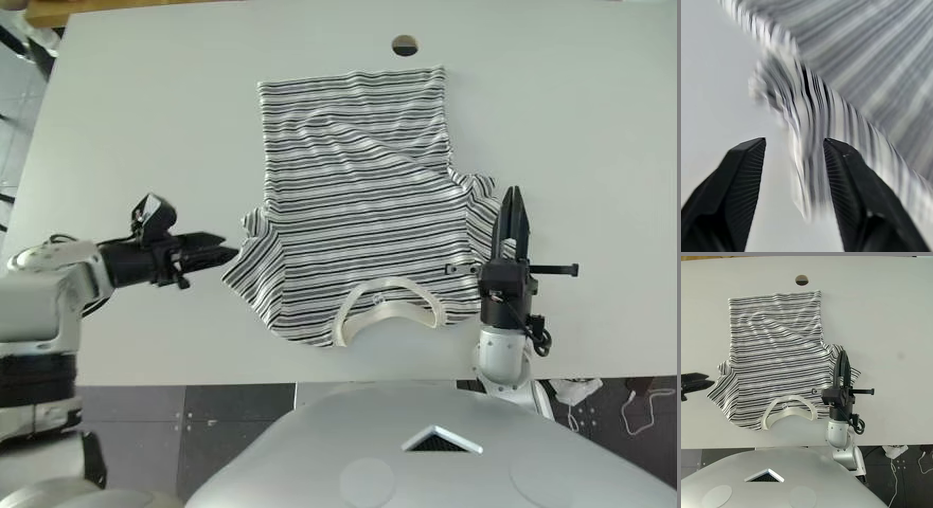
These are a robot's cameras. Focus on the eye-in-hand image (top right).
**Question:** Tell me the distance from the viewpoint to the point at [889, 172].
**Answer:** 14.9 cm.

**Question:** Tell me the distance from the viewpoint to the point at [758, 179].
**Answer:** 8.1 cm.

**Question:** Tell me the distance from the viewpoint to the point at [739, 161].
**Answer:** 6.5 cm.

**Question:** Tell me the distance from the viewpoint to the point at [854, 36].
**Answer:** 20.4 cm.

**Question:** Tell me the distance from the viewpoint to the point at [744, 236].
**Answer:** 6.1 cm.

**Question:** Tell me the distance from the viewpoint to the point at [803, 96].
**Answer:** 14.4 cm.

